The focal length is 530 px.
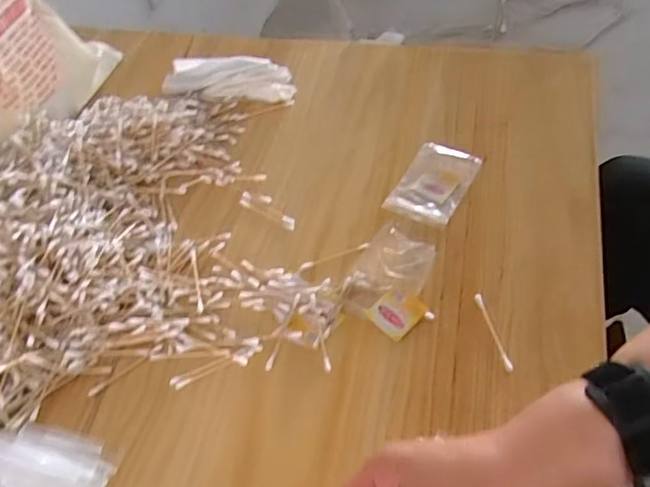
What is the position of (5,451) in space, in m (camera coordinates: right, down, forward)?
(-0.249, 0.162, 0.408)

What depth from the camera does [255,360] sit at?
1.529 feet

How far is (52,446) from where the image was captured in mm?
418

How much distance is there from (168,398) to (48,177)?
0.262m

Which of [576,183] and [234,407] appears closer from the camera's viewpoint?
[234,407]

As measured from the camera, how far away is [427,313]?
477 millimetres

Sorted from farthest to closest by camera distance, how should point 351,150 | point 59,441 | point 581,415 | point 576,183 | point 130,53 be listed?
point 130,53, point 351,150, point 576,183, point 59,441, point 581,415

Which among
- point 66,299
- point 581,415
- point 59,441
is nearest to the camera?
point 581,415

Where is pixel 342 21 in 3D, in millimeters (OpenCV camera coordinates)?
(55, -700, 1676)

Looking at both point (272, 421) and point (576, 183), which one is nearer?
point (272, 421)

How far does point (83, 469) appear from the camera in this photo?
41.5 centimetres

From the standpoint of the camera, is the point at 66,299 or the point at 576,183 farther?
the point at 576,183

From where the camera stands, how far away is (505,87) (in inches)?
25.14

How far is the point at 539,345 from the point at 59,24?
0.647 m

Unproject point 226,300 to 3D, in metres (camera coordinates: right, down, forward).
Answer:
(-0.094, 0.054, 0.502)

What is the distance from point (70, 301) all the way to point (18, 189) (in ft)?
0.450

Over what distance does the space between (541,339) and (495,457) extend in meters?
0.189

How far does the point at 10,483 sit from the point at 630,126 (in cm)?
138.5

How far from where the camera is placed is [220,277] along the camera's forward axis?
0.520 m

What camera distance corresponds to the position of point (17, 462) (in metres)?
0.401

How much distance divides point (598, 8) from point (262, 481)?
1656mm

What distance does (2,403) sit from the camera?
452mm

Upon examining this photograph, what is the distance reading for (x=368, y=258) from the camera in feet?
1.687
